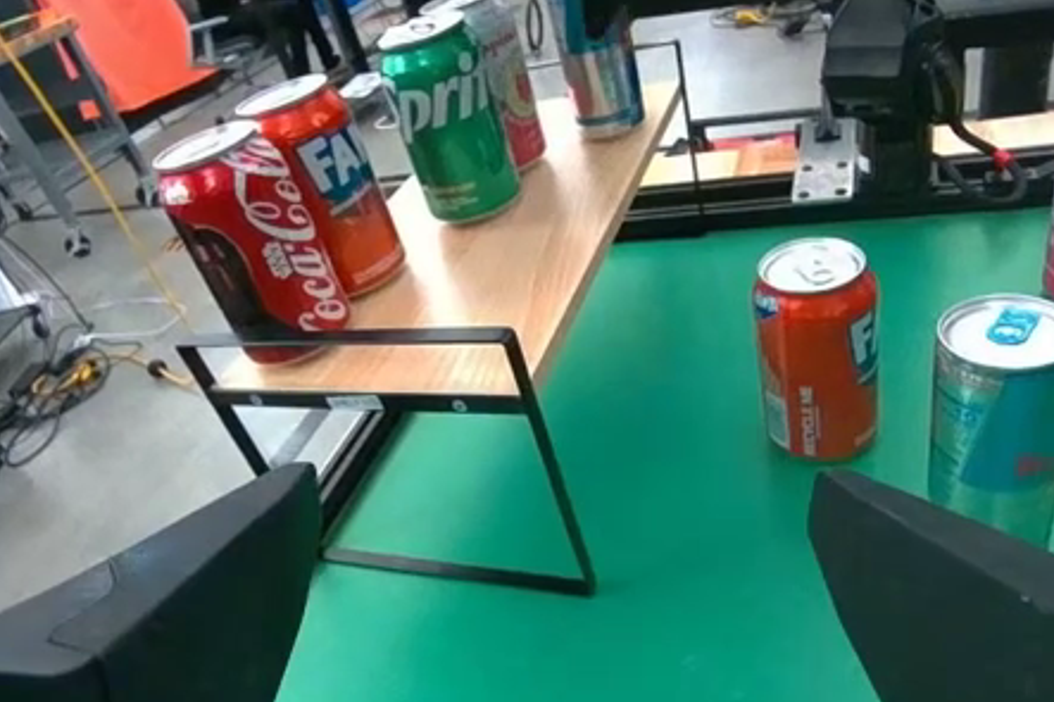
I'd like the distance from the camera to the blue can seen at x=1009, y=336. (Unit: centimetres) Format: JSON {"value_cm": 31.2}
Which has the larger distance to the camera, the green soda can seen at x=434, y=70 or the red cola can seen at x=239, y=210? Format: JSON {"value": "green soda can"}
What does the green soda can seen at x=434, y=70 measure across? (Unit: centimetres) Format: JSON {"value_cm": 5.8}
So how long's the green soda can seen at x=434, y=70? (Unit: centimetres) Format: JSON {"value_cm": 12.4}
